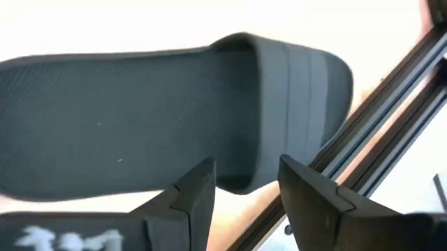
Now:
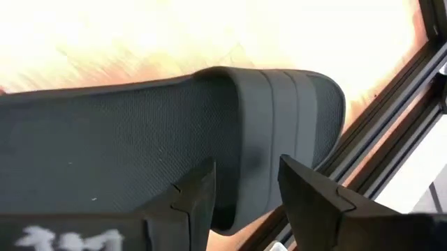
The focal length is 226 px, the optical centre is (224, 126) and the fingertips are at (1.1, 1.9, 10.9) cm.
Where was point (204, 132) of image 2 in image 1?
[224, 103]
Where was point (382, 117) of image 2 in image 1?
[388, 100]
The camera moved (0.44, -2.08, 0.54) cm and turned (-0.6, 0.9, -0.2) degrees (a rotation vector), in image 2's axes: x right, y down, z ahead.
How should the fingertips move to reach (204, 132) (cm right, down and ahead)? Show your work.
In image 1: (224, 103)
Lens distortion: small
Without the rotation = (224, 103) rotated by (0.6, -0.9, 0.2) degrees = (221, 101)
Parallax in y = 101 - 132 = -31 px
Pixels from centre = 101 - 126 = -25 px
Depth = (focal length * move down - pixels from centre * move ahead) / parallax = (226 * (-2.08) - (-25) * 0.54) / (-31) = (-470.08 - (-13.5)) / (-31) = -456.58 / (-31) = 14.7 cm
Right of the camera = (x - centre x) * depth / focal length = (204 - 224) * 14.7 / 226 = -1.3 cm
Down from the camera = (y - centre y) * depth / focal length = (132 - 126) * 14.7 / 226 = 0.4 cm
From the fingertips = (right, down, depth) - fingertips = (-1.3, 0.4, 14.7) - (1.1, 1.9, 10.9) = (-2.4, -1.5, 3.8) cm
Would closing now pinch that exact spot? no
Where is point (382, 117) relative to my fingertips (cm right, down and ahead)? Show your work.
In image 1: (388, 100)
Lens distortion: small
Without the rotation = (388, 100) rotated by (0.6, -0.9, 0.2) degrees = (383, 98)
Parallax in y = 98 - 117 = -19 px
Pixels from centre = 98 - 126 = -28 px
Depth = (focal length * move down - pixels from centre * move ahead) / parallax = (226 * (-2.08) - (-28) * 0.54) / (-19) = (-470.08 - (-15.12)) / (-19) = -454.96 / (-19) = 23.9 cm
Right of the camera ~ 16.9 cm
Down from the camera ~ -1.0 cm
From the fingertips = (right, down, depth) - fingertips = (16.9, -1.0, 23.9) - (1.1, 1.9, 10.9) = (15.8, -2.9, 13.0) cm
Would closing now pinch that exact spot? no
